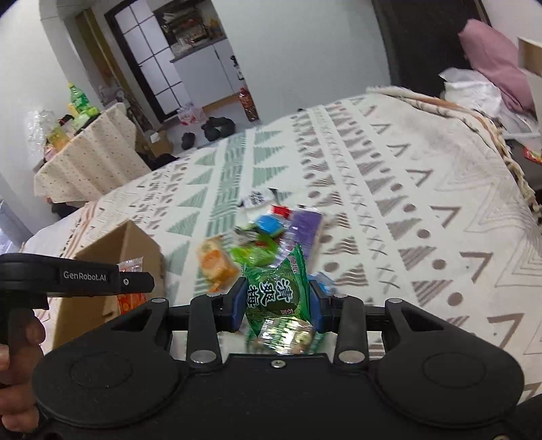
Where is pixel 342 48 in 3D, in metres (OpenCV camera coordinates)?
(0.384, -1.036, 1.211)

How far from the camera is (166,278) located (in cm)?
35.7

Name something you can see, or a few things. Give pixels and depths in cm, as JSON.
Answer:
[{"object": "box", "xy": [106, 246], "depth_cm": 33.5}, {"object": "green plum snack packet", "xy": [278, 292], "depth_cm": 12.3}]

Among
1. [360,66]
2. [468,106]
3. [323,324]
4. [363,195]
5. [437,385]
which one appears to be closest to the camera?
[437,385]

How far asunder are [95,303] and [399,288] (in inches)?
17.68

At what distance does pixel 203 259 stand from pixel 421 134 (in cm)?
40.3

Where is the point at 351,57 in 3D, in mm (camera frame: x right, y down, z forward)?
(443, -1001, 1253)

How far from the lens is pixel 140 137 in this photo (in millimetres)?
2014

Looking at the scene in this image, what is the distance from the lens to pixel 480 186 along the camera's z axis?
0.25 m

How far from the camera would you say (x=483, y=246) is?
0.21 m

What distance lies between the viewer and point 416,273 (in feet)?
0.77

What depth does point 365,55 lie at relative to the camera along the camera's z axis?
1233 millimetres

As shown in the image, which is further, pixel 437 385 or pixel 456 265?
pixel 456 265

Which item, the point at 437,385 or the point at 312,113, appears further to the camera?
the point at 312,113

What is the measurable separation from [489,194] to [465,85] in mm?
343

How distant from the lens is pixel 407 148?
0.37 m

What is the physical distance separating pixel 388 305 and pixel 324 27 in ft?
5.14

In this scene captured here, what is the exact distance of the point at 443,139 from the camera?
31.9cm
